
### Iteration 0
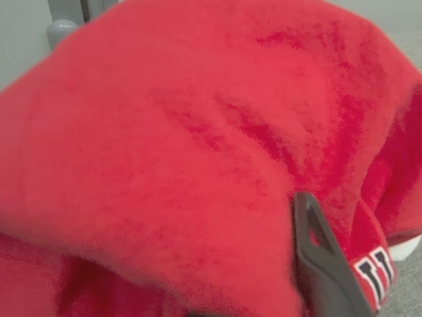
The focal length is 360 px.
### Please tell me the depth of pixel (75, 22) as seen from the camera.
46.8 cm

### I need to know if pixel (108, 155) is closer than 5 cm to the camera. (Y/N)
N

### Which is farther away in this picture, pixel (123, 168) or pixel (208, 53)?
pixel (208, 53)


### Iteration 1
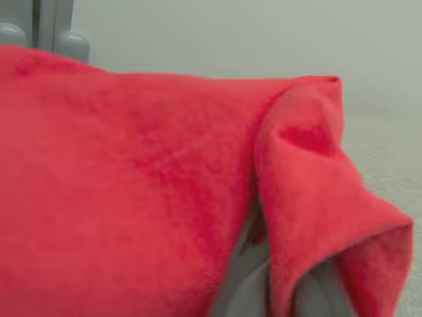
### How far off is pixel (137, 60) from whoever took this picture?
56.0 cm

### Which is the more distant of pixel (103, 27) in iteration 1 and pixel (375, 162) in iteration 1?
pixel (103, 27) in iteration 1


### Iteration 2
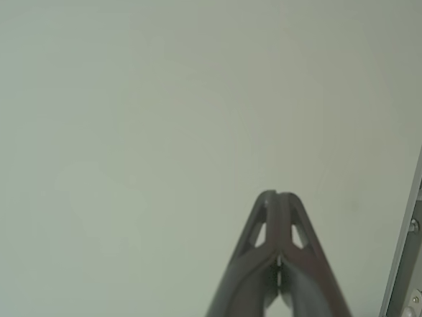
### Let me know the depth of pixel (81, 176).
73.5 cm

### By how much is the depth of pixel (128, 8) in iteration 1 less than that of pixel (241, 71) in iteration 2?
14.5 cm

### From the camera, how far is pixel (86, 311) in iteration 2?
90.8 cm

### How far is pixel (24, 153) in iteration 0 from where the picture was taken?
8.7 cm

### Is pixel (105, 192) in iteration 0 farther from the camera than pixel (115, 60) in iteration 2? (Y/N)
N

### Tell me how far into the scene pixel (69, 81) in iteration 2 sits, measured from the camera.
65.8 cm

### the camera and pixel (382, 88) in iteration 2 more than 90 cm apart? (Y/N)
N

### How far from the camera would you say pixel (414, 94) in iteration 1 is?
79.4 cm

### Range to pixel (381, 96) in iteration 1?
76.7 cm

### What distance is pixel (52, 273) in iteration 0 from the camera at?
9.8 cm

